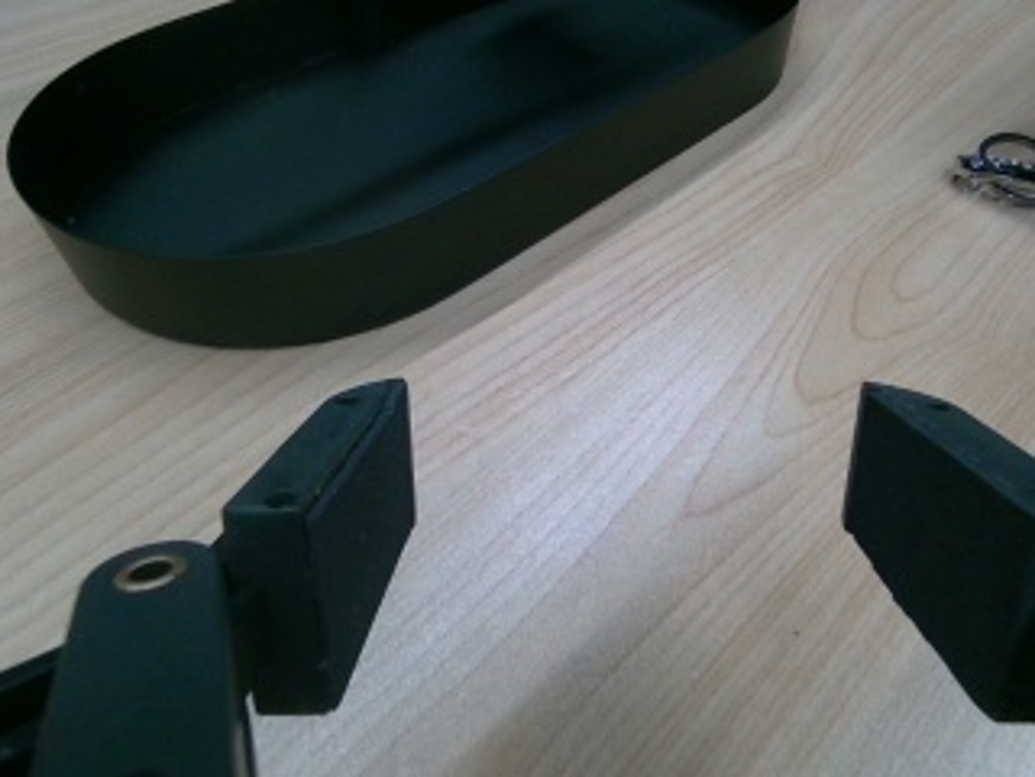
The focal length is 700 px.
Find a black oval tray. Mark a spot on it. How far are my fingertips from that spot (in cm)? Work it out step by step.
Where the fingertips would meet: at (622, 435), depth ≈ 11.4 cm
Black oval tray: at (289, 163), depth ≈ 23.8 cm
Ahead = object depth - fingertip depth = 23.8 - 11.4 = 12.4 cm
Right of the fingertips ≈ -10.3 cm
Down from the fingertips ≈ -8.4 cm
Total distance = sqrt(ahead^2 + right^2 + down^2) = sqrt(12.4^2 + (-10.3)^2 + (-8.4)^2) = 18.2 cm
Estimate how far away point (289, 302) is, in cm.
17.4
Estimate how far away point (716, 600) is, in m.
0.141
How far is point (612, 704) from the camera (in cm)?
12.8
